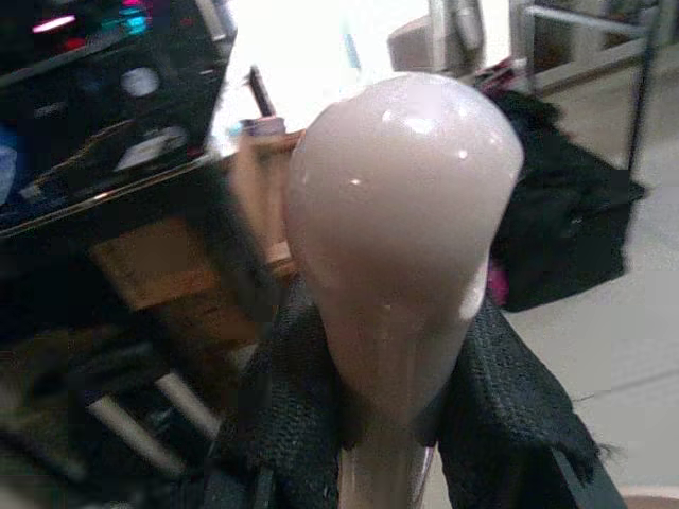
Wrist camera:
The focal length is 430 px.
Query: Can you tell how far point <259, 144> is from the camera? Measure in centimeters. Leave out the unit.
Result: 119.8
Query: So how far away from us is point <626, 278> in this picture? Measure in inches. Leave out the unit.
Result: 39.8
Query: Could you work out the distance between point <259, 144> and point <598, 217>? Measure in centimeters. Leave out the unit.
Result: 86.4
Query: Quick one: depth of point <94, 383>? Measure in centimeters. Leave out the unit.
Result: 77.7
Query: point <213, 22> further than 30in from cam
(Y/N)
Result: Y
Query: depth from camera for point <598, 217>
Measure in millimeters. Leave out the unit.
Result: 951
